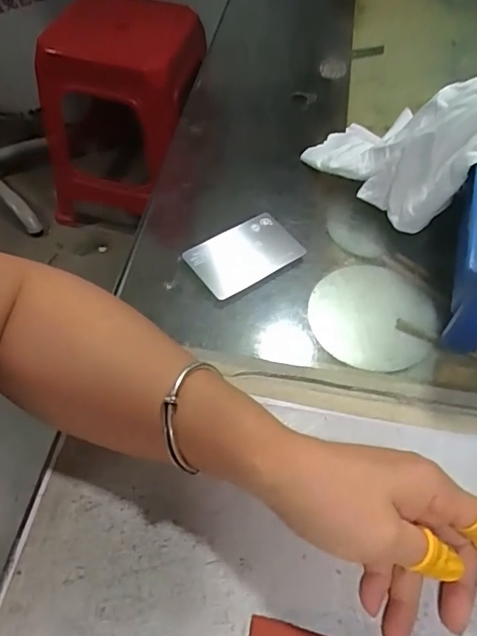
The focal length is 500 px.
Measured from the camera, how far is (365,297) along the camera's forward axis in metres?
0.390

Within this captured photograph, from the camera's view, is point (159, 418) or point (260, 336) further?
point (260, 336)

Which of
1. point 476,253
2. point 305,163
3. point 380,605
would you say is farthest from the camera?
point 305,163

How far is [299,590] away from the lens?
258 mm

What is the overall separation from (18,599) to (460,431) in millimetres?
265

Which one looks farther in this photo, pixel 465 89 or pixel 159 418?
pixel 465 89

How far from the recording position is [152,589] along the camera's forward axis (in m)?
0.256

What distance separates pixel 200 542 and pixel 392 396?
0.493ft

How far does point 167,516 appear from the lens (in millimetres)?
275

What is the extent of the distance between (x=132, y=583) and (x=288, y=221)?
27.6cm

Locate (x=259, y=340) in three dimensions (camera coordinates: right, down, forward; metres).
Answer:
(0.014, 0.015, 0.340)

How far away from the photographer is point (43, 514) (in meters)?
0.272

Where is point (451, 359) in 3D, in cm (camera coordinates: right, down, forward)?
(15.2, 3.0, 35.7)

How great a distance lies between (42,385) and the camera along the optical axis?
10.67 inches

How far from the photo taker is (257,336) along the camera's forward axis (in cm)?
34.3

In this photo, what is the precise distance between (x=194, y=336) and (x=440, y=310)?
186 millimetres

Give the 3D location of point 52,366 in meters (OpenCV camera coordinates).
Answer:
(-0.102, 0.026, 0.272)

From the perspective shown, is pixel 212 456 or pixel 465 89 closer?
pixel 212 456

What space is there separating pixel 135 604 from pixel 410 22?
67.7 centimetres

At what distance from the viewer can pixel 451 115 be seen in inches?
13.76

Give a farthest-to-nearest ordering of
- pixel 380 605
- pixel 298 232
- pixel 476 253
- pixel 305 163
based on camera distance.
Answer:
pixel 305 163 > pixel 298 232 > pixel 476 253 > pixel 380 605

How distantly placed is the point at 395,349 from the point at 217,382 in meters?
0.160

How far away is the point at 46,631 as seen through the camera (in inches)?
9.56
